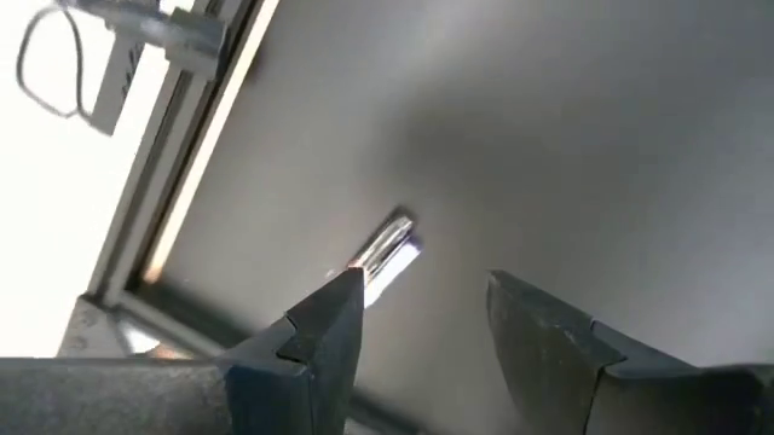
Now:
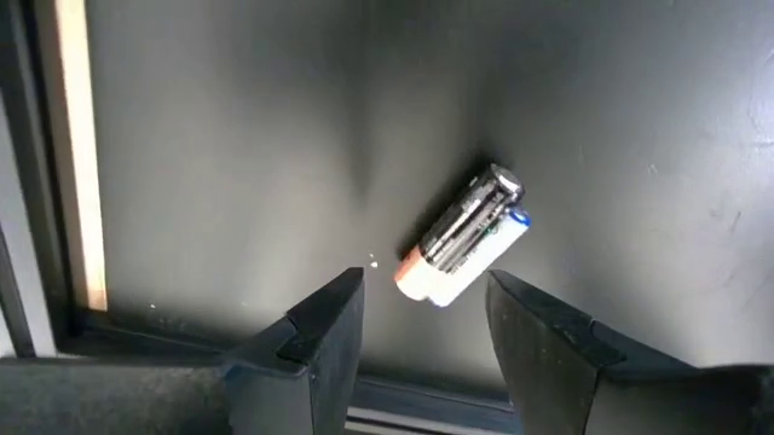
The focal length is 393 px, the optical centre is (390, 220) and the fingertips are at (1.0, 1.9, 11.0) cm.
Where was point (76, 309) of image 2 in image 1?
[138, 276]
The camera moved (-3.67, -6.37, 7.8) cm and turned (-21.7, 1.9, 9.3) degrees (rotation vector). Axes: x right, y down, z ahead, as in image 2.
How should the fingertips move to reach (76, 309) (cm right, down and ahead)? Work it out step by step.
Same point in image 1: (138, 276)
Lens distortion: small
Corrected for the turn = (138, 276) rotated by (21.7, -1.9, -9.3) degrees = (120, 168)
Disparity in y = 168 - 309 = -141 px
Pixels from centre = 168 - 220 = -52 px
Depth = (focal length * move down - pixels from centre * move ahead) / disparity = (393 * (-6.37) - (-52) * 7.8) / (-141) = (-2503.41 - (-405.6)) / (-141) = -2097.81 / (-141) = 14.9 cm
Right of the camera: about -12.1 cm
Down from the camera: about 3.4 cm
Offset = (right, down, depth) - fingertips = (-12.1, 3.4, 14.9) - (1.0, 1.9, 11.0) = (-13.1, 1.5, 3.9) cm
Between the fingers? no
